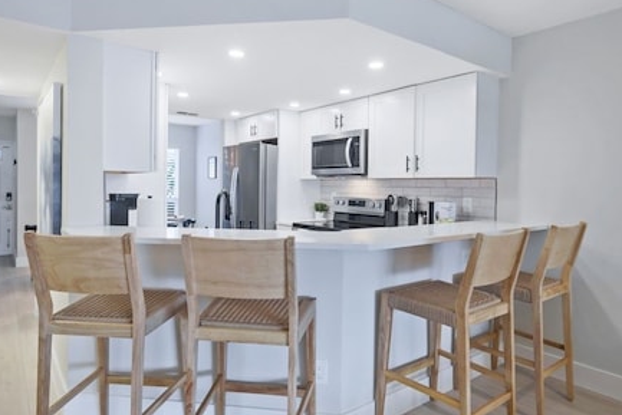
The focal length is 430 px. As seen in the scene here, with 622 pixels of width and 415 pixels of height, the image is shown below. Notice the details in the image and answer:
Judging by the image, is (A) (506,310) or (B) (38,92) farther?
(B) (38,92)

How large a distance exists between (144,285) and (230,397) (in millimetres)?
718

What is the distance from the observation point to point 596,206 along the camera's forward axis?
2.70 meters

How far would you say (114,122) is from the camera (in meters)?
2.36

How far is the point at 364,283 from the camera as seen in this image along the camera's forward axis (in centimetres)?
218

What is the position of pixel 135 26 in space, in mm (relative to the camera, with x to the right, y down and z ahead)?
(-896, -925, 2125)

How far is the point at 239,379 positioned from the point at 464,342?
43.7 inches

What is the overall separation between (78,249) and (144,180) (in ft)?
5.90

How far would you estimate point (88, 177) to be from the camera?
2.28 m

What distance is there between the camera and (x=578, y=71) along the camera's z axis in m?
2.75

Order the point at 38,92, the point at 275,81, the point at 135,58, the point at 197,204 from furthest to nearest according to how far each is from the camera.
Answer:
the point at 197,204 → the point at 38,92 → the point at 275,81 → the point at 135,58

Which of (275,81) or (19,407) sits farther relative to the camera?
(275,81)

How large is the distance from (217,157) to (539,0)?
203 inches

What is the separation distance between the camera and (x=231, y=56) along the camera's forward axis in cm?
258

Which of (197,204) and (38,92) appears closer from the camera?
(38,92)

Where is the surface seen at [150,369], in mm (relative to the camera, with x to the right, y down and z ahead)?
(-836, 839, 2215)

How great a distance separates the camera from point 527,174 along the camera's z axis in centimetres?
302

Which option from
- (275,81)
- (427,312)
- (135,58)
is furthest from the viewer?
(275,81)

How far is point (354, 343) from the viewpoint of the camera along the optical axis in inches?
85.4

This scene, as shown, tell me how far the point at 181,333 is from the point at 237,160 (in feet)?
9.35

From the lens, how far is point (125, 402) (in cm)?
222

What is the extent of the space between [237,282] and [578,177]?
2.37m

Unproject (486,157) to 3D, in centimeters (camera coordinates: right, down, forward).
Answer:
(126, -37, 308)
